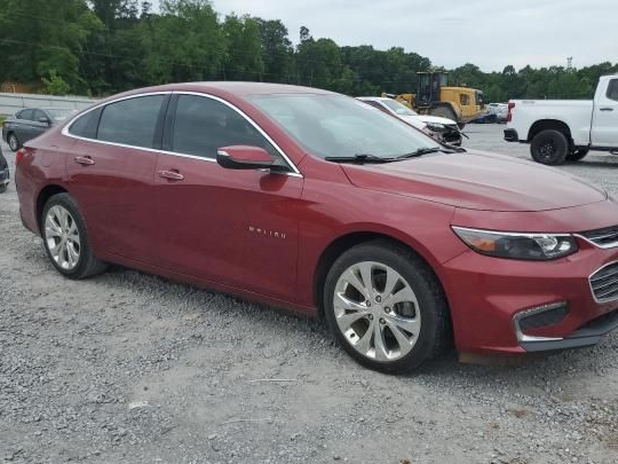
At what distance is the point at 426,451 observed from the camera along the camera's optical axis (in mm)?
2810

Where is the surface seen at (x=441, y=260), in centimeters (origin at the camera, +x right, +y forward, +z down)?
(67, 322, 15)

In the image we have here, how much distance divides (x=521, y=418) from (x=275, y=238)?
171 centimetres

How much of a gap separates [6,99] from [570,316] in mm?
46657

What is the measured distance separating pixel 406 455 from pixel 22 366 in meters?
2.30

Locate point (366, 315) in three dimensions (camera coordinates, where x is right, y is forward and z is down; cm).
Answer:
(32, 354, 47)

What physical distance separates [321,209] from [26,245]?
415cm

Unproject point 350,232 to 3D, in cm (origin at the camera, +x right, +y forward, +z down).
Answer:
(23, 354, 0)

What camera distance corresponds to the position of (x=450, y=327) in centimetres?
335

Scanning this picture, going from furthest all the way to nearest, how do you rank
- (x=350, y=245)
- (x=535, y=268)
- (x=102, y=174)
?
(x=102, y=174)
(x=350, y=245)
(x=535, y=268)

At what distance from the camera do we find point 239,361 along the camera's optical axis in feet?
12.4

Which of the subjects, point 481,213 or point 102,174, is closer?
point 481,213

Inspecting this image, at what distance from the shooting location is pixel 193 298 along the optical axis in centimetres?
486

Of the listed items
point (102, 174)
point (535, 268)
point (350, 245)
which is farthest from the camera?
point (102, 174)

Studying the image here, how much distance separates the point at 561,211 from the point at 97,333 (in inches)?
117

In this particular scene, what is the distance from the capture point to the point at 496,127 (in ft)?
129

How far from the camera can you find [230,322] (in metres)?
4.37

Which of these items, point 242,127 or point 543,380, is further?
point 242,127

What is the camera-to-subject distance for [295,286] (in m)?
3.84

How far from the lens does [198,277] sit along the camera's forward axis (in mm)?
4373

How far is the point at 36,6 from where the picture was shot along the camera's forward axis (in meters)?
80.9

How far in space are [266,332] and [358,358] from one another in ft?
2.67
